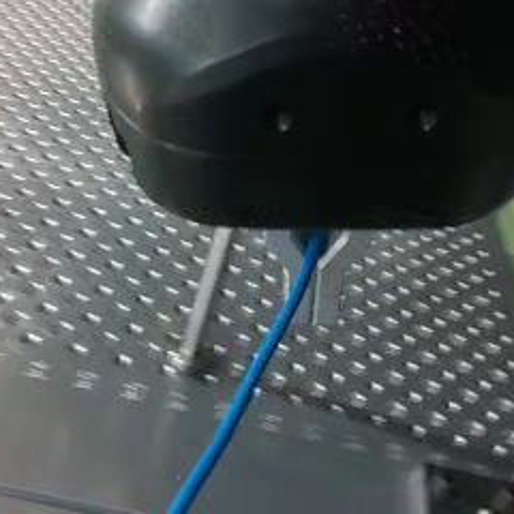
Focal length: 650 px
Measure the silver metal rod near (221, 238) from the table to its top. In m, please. 0.076
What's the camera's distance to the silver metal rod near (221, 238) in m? 0.250
